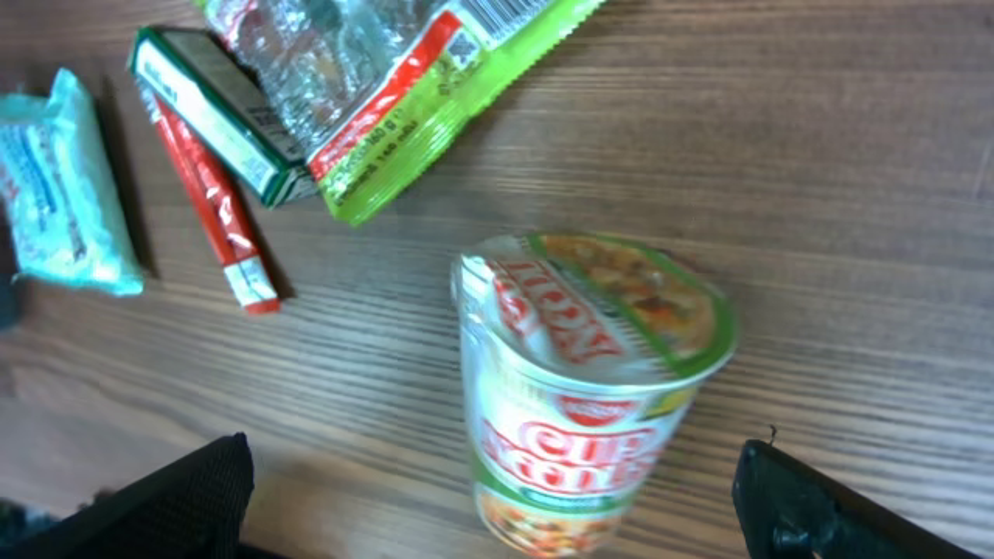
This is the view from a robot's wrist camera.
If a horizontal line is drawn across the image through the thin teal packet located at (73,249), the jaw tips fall below it.
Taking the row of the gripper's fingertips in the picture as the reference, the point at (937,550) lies below it.
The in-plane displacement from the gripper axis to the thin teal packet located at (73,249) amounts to 24.7 cm left and 3.5 cm down.
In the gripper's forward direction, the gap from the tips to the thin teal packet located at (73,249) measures 20.0 cm.
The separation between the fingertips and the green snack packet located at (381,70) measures 14.9 cm.
